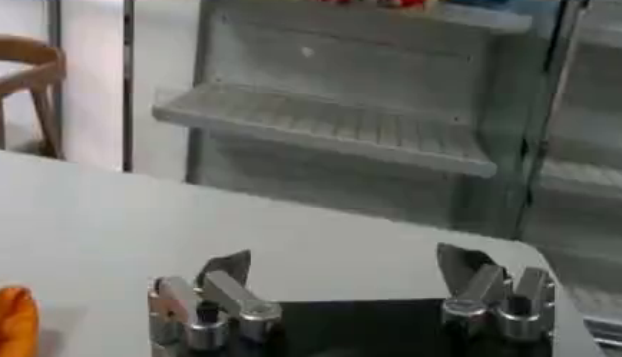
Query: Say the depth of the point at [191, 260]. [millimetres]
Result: Its depth is about 512 mm.
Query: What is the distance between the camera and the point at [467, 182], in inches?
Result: That's 59.0 in.
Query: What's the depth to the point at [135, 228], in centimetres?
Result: 55.6 cm, roughly.
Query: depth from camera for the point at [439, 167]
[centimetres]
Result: About 118.5 cm.
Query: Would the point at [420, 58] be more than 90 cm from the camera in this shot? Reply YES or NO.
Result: YES
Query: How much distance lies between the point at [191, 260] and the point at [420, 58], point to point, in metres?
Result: Roughly 1.140 m in a straight line.
